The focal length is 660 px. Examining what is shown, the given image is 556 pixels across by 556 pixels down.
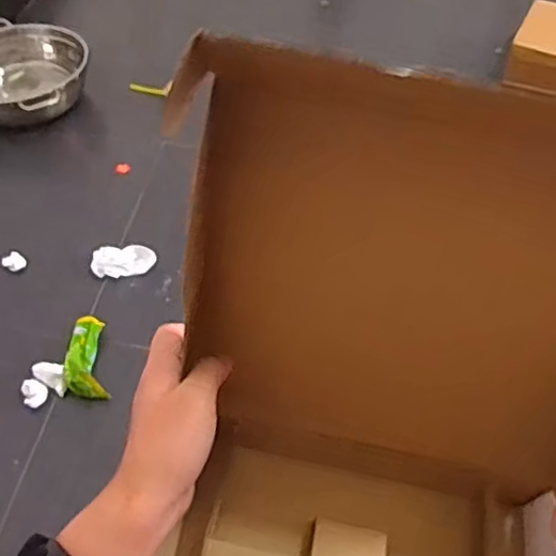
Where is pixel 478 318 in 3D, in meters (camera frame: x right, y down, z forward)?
(0.132, 0.028, 0.441)

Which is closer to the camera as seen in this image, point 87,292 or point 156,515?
point 156,515

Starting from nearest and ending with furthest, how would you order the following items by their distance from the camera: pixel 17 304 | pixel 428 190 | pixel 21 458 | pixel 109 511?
1. pixel 109 511
2. pixel 428 190
3. pixel 21 458
4. pixel 17 304

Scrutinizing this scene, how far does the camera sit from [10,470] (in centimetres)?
100.8

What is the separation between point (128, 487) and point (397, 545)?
23.4 cm

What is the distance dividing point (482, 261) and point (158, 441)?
0.779 feet

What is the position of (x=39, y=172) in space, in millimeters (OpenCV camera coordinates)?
(-583, -253, 1607)

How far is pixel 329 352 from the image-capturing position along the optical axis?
0.45 metres

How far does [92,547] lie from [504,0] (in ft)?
7.74

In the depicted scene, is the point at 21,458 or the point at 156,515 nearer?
the point at 156,515

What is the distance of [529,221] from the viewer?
1.401 ft

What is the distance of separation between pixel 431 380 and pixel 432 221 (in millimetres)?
106

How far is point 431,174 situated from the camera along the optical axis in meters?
0.43

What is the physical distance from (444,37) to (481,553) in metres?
1.66

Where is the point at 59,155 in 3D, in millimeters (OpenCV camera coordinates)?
(-562, -310, 1700)

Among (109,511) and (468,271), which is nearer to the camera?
(109,511)

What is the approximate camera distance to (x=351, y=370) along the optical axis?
17.71 inches

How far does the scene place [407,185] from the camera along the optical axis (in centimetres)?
43.3

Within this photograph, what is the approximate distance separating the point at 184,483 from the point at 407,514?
20.4 centimetres

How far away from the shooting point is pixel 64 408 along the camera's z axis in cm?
107.0

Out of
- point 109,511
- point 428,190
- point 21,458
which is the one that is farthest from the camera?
point 21,458

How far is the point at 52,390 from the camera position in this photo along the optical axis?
1078 mm

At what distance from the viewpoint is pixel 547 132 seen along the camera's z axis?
413 millimetres
